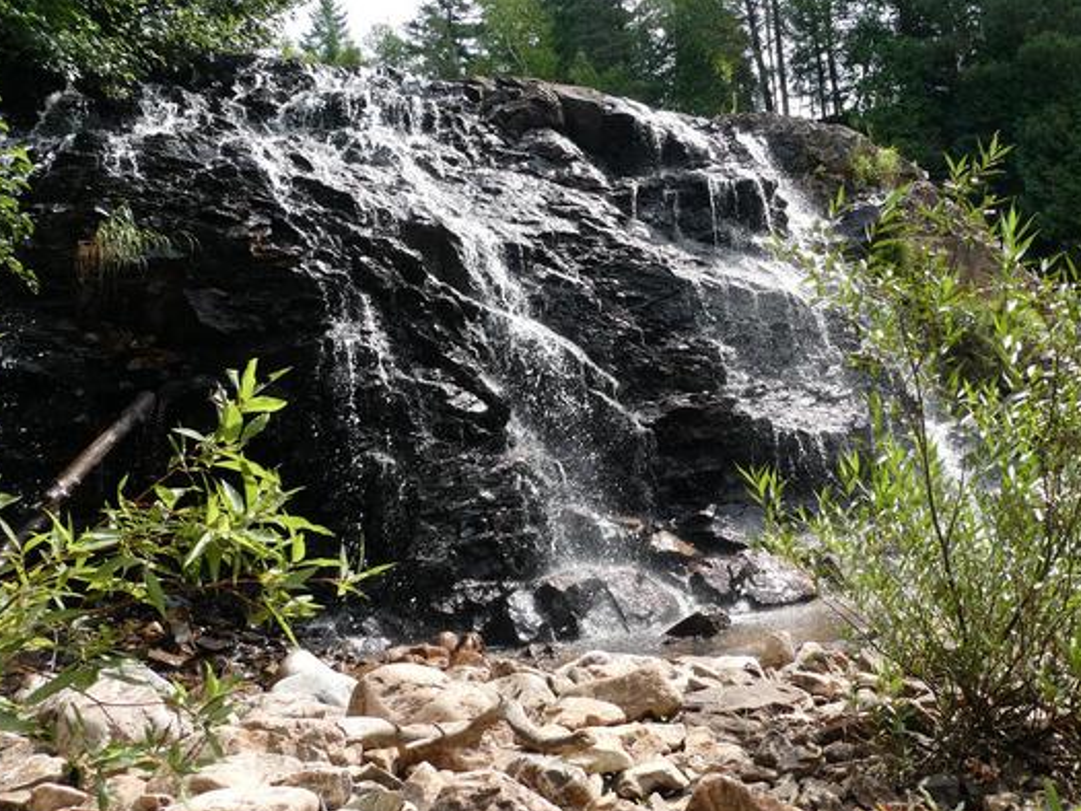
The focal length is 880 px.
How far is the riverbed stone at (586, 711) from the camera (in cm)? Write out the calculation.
Edge pixels: (547, 715), (621, 709)
Physical span ≈ 28.4 cm
Span in pixels = √((621 - 547)² + (715 - 709)²) = 74 px
Distance from the camera = focal length × physical span / span in pixels = 880 × 28.4 / 74 = 337.7 cm
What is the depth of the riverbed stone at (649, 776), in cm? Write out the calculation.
Edge pixels: (617, 787), (689, 779)
Physical span ≈ 21.7 cm
Span in pixels = √((689 - 617)² + (787 - 779)²) = 72 px
Distance from the camera = focal length × physical span / span in pixels = 880 × 21.7 / 72 = 265.2 cm
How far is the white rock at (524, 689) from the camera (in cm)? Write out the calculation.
Edge pixels: (506, 675), (553, 704)
Physical span ≈ 24.2 cm
Span in pixels = √((553 - 506)² + (704 - 675)²) = 55 px
Distance from the camera = focal length × physical span / span in pixels = 880 × 24.2 / 55 = 387.2 cm
